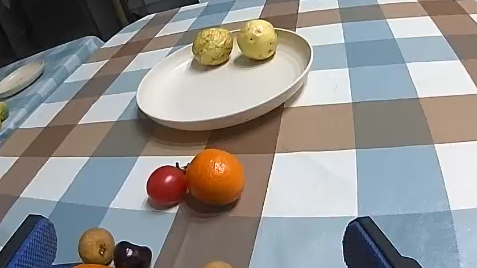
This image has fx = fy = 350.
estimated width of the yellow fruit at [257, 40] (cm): 4.5
